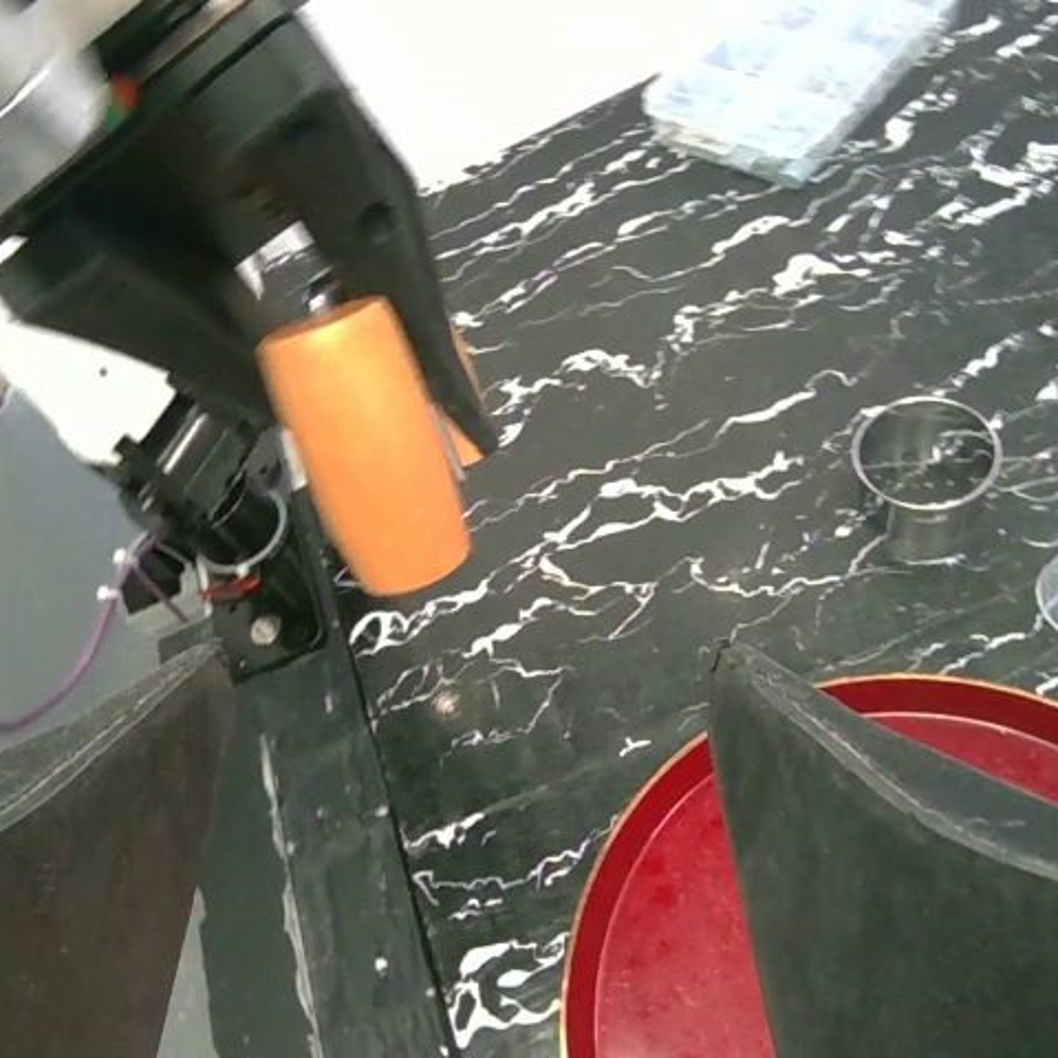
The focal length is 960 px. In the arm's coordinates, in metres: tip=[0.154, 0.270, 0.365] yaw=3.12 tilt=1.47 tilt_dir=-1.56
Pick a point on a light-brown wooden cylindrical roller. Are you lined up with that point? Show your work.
Light-brown wooden cylindrical roller: pixel (358, 413)
Where the gripper would land if lowered vertically: (689, 987)
Error right in the image ≈ -0.019 m
Error up in the image ≈ 0.060 m
Image right, in the arm's axes = (cos(yaw), sin(yaw)) = (cos(3.12), sin(3.12)) = (-1.000, 0.022)
Image up, in the arm's axes = (-sin(yaw), cos(yaw)) = (-0.022, -1.000)
Move = error right × image right + error up × image up = -0.019 × (-1.000, 0.022) + 0.060 × (-0.022, -1.000) = (0.018, -0.060) m
New position = tip + move = (0.154, 0.270) + (0.018, -0.060) = (0.172, 0.210) m
Distance to move = √(0.018² + (-0.060)²) = 0.063 m
Lined up (within 0.02 m)? 0.063 ≥ 0.02, so no
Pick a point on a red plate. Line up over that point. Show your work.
Red plate: pixel (662, 997)
Where the gripper would land if lowered vertically: (689, 987)
Error right in the image ≈ -0.013 m
Error up in the image ≈ -0.003 m
Image right, in the arm's axes = (cos(yaw), sin(yaw)) = (cos(3.12), sin(3.12)) = (-1.000, 0.022)
Image up, in the arm's axes = (-sin(yaw), cos(yaw)) = (-0.022, -1.000)
Move = error right × image right + error up × image up = -0.013 × (-1.000, 0.022) + (-0.003) × (-0.022, -1.000) = (0.013, 0.003) m
New position = tip + move = (0.154, 0.270) + (0.013, 0.003) = (0.167, 0.273) m
Distance to move = √(0.013² + 0.003²) = 0.013 m
Lined up before the move (within 0.02 m)? 0.013 < 0.02, so yes
